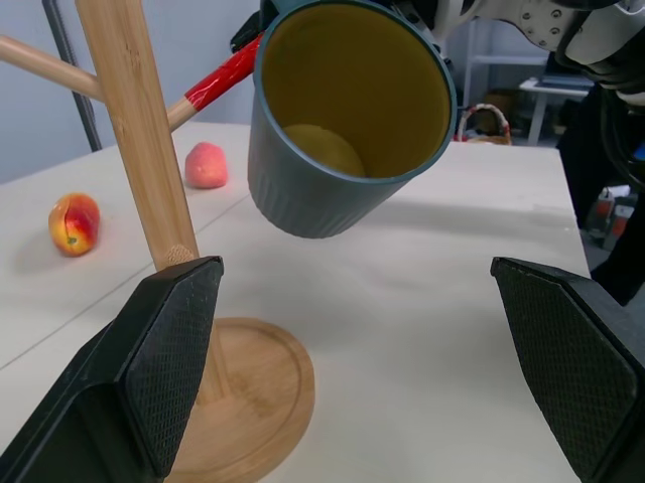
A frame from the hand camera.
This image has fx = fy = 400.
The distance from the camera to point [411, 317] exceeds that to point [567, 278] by 0.23 meters.
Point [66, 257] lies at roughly 0.41 meters from the camera.
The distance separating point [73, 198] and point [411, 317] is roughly 0.38 meters.
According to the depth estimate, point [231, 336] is 0.29 meters from the camera.
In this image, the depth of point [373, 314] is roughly 0.32 meters.
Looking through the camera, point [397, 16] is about 0.15 meters away.
